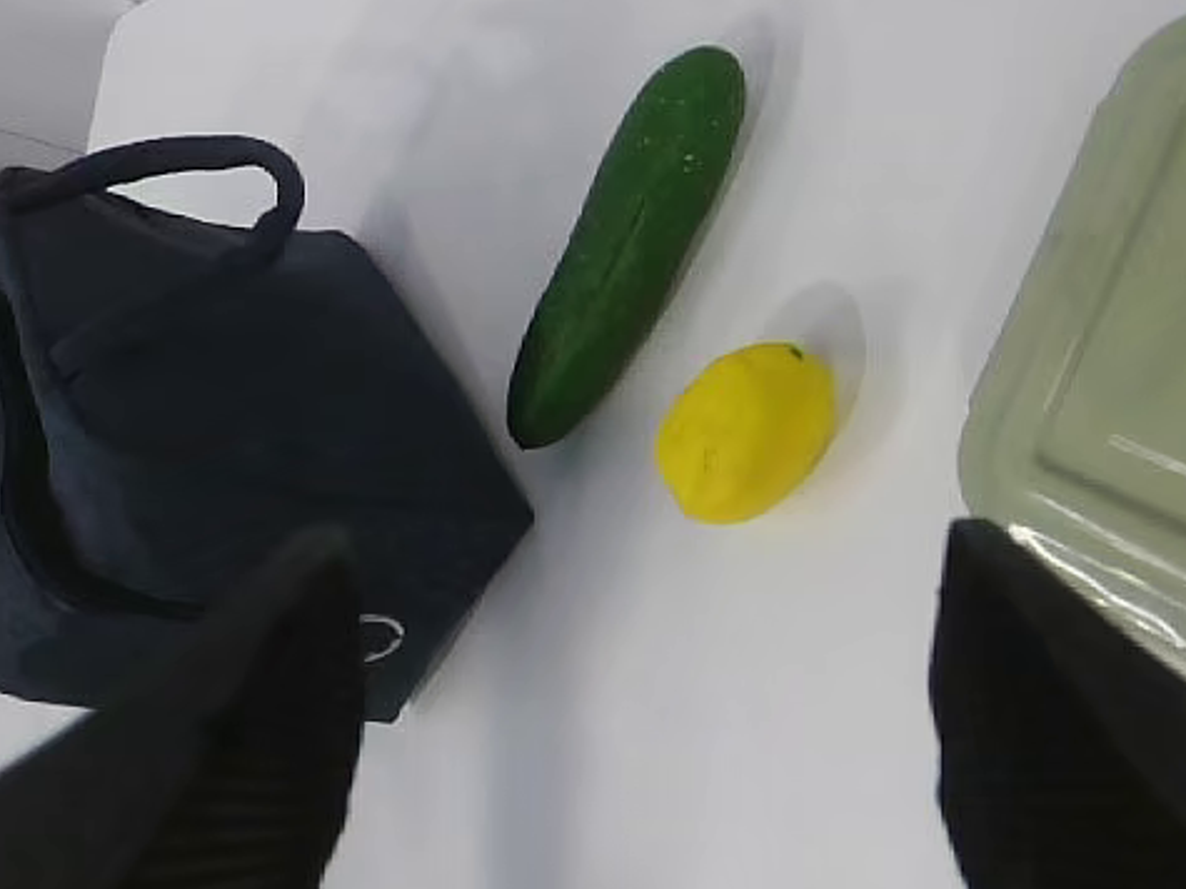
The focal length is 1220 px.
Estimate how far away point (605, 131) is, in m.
0.524
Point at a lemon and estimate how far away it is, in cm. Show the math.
Position in the image: (747, 433)
Endpoints: (678, 501), (821, 358)
Apparent size = √((821 - 678)² + (501 - 358)²) = 202 px
True size ≈ 6.5 cm
Distance from the camera = focal length × true size / apparent size = 1220 × 6.5 / 202 = 39.3 cm
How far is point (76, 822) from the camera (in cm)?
7.1
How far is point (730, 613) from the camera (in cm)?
42.1
